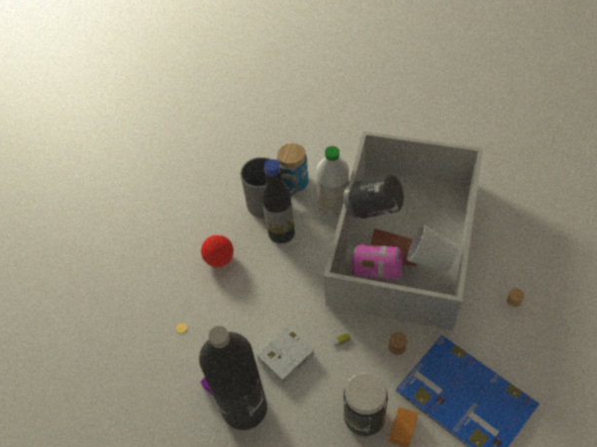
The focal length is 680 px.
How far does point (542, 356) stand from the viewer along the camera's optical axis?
1293 millimetres

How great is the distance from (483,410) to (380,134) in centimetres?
61.7

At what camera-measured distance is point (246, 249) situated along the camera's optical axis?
4.846 feet

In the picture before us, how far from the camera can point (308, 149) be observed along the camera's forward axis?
5.362ft

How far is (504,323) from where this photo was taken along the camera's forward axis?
1.337 metres

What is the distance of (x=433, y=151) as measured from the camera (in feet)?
4.857

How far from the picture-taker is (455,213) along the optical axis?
4.909ft

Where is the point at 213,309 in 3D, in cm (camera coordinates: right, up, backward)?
(-17.7, -17.8, -139.6)

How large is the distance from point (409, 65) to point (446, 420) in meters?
0.955

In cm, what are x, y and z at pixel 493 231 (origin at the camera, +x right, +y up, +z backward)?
(42.2, -1.8, -146.5)

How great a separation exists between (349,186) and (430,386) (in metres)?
0.425

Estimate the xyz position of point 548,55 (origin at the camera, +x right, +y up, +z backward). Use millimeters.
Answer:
(650, 436, -1772)

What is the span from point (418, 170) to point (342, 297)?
384 mm

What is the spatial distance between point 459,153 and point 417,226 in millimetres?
182

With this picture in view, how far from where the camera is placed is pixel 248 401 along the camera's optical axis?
1.141m

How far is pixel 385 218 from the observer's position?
150.0 cm

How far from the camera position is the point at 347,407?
3.773 feet
